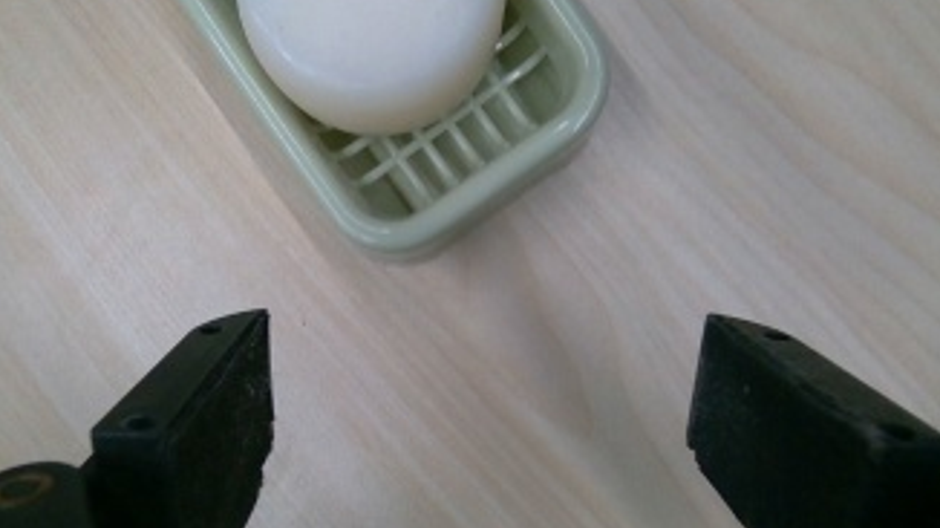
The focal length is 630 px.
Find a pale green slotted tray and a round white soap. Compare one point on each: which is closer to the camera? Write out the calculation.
Pale green slotted tray: at (410, 186), depth ~ 18.9 cm
Round white soap: at (373, 30), depth ~ 14.5 cm
Comparison: 14.5 < 18.9
Closer to the camera: round white soap
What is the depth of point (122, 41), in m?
0.202
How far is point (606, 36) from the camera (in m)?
0.192
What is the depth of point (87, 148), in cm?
20.3
